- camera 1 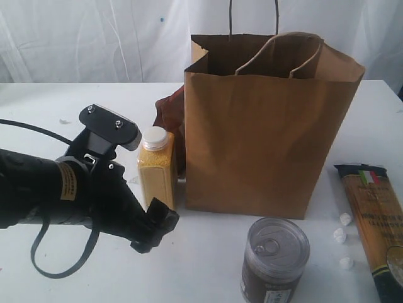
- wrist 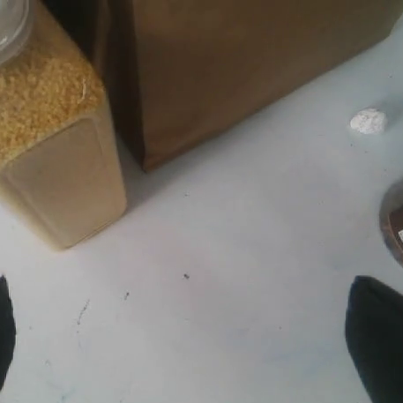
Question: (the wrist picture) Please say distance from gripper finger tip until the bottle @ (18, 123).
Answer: Close to 7.6 centimeters.

